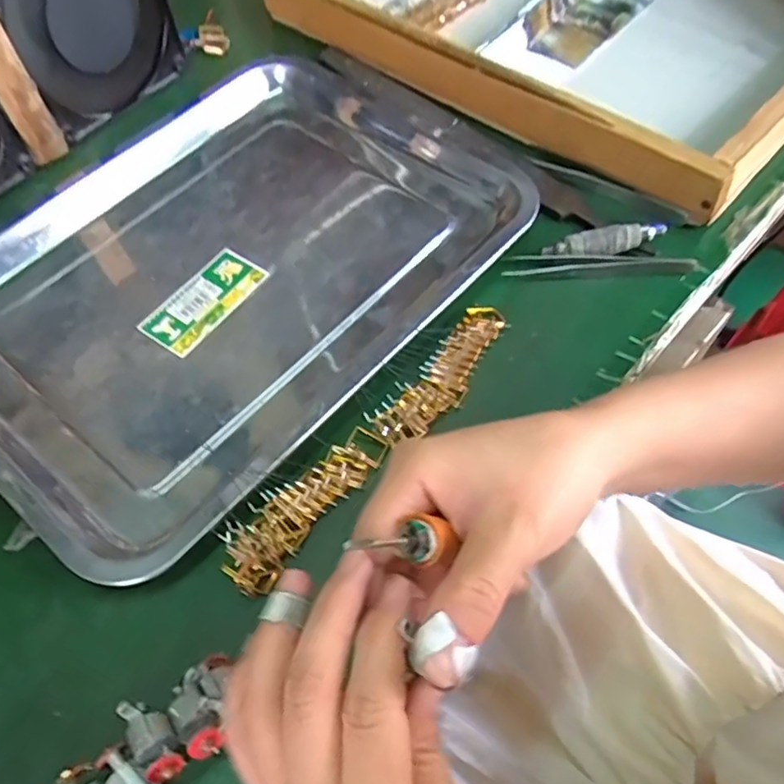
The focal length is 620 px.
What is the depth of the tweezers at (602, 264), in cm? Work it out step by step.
Opposite edges: (505, 264), (699, 264)
Actual size parallel to the image plane ≈ 11.7 cm
Apparent size = 699 - 505 = 194 px
Depth = focal length × actual size / apparent size = 620 × 11.7 / 194 = 37.4 cm
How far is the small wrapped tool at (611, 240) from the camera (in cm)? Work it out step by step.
Opposite edges: (544, 248), (663, 234)
Actual size parallel to the image plane ≈ 7.2 cm
Apparent size = √((663 - 544)² + (248 - 234)²) = 120 px
Depth = focal length × actual size / apparent size = 620 × 7.2 / 120 = 37.2 cm
